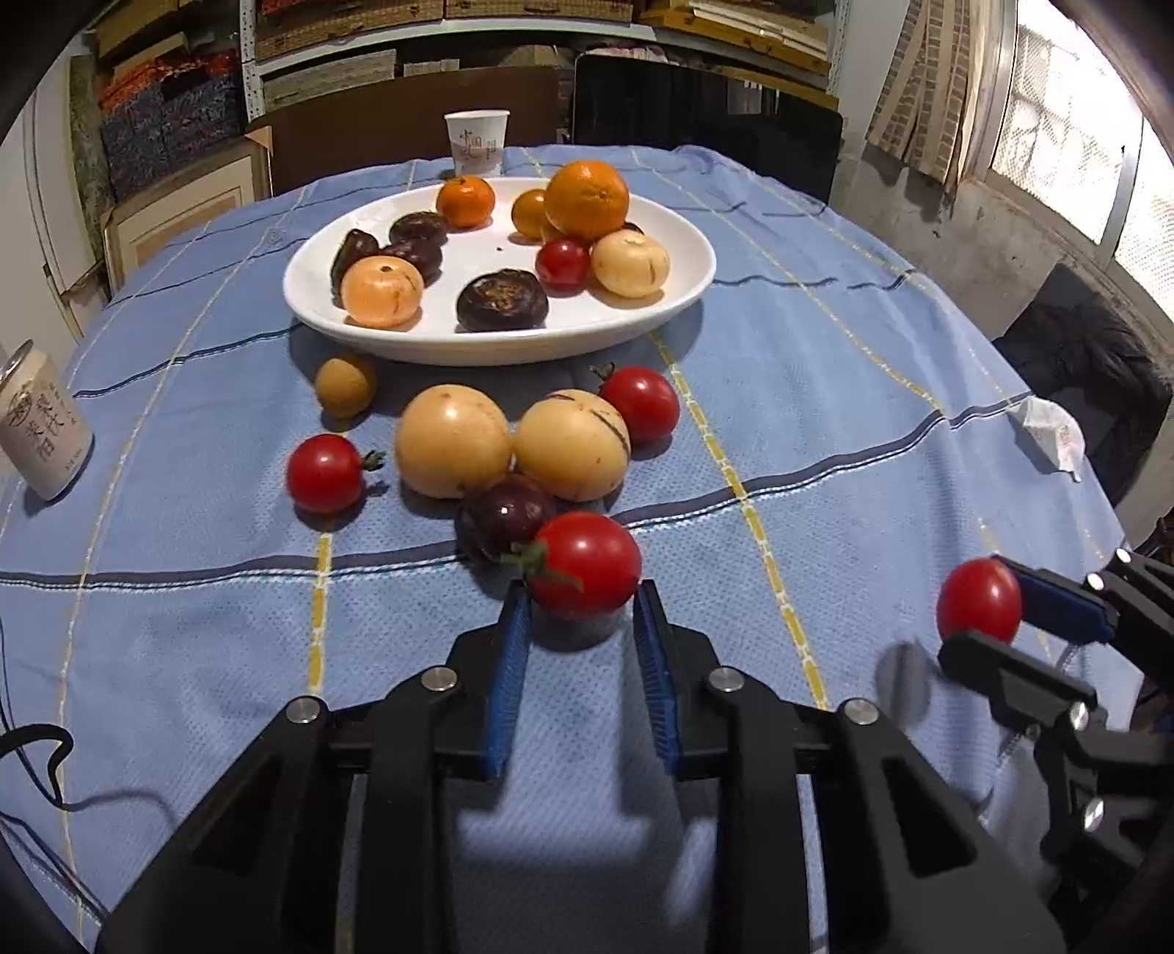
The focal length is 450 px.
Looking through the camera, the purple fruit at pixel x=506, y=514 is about 127 millimeters away.
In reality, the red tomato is 26 millimeters wide.
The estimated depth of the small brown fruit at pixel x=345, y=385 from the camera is 165 millimeters.
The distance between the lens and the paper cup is 377 millimeters.
